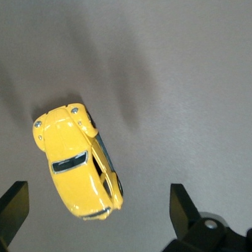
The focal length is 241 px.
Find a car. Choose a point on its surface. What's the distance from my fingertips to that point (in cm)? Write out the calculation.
Where the fingertips would meet: pixel (99, 196), depth ≈ 16.4 cm
Car: pixel (77, 162), depth ≈ 17.5 cm
Forward = object depth - fingertip depth = 17.5 - 16.4 = 1.1 cm
Right of the fingertips ≈ -1.7 cm
Down from the fingertips ≈ -2.1 cm
Total distance = sqrt(forward^2 + right^2 + down^2) = sqrt(1.1^2 + (-1.7)^2 + (-2.1)^2) = 2.9 cm
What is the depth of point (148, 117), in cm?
20.8
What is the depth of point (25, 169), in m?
0.219
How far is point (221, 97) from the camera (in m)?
0.204
